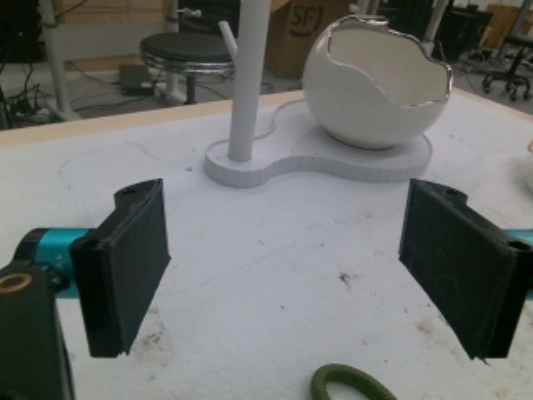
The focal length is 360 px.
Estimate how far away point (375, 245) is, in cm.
25.5
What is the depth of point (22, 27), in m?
2.15
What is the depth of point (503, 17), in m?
3.36
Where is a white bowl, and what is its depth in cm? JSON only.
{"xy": [377, 87], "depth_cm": 29.1}
